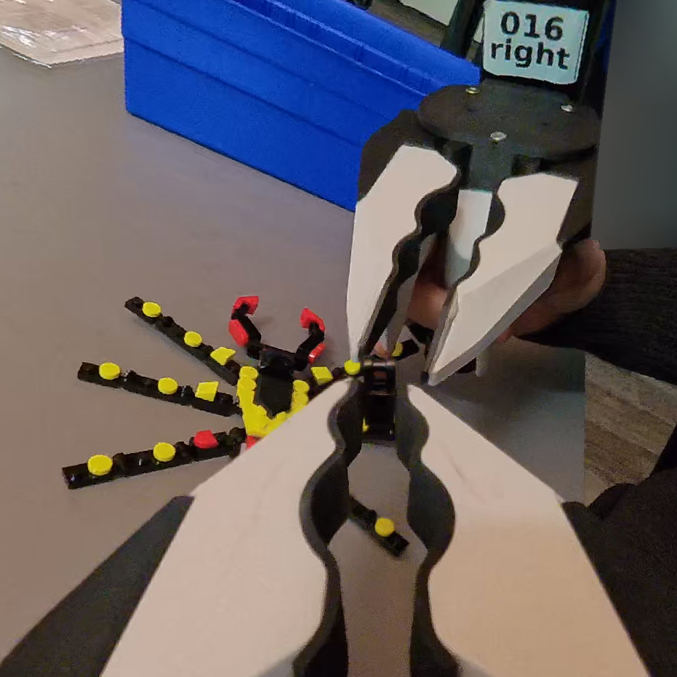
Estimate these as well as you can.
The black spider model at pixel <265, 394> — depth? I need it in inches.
10.2

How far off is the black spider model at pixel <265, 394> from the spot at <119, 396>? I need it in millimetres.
63

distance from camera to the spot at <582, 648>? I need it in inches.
2.5

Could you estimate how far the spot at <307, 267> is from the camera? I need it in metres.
0.409

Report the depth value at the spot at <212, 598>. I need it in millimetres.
74

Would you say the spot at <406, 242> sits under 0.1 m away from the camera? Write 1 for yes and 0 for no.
0

